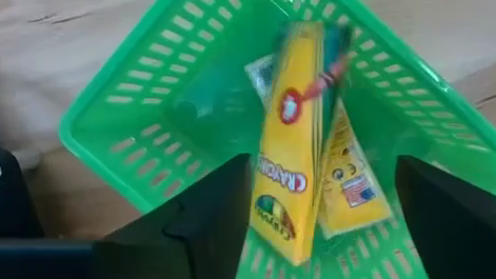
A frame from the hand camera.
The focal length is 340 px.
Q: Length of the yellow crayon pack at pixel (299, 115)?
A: 9.2 cm
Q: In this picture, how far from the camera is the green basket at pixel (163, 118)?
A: 18.0 cm
